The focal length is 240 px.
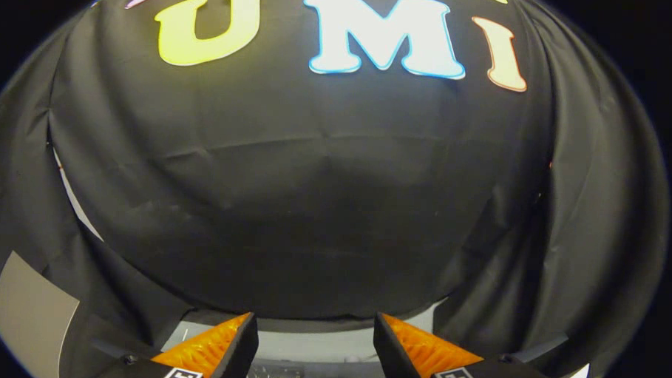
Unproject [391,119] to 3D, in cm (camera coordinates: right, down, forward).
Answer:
(13.1, -19.2, 54.4)

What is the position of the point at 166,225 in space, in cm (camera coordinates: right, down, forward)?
(-54.9, 11.5, 64.1)

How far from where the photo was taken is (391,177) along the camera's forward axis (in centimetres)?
60.9

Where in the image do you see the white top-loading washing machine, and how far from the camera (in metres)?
[314, 342], 0.842 metres

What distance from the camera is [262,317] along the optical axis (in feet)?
3.056

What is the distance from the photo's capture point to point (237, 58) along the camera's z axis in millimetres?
469

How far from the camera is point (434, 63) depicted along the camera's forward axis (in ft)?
1.553

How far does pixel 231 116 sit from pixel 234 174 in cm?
17.3

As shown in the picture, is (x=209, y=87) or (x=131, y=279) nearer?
(x=209, y=87)

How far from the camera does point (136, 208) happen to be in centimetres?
59.0

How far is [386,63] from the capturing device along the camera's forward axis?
48.1 centimetres

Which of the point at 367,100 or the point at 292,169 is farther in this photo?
the point at 292,169

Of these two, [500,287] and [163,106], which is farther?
[500,287]

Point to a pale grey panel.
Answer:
[29, 320]

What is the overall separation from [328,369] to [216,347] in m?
0.239

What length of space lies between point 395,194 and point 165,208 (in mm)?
688

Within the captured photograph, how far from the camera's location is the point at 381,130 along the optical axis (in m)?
0.555

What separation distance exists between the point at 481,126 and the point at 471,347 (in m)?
1.021

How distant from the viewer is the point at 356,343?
0.839 meters
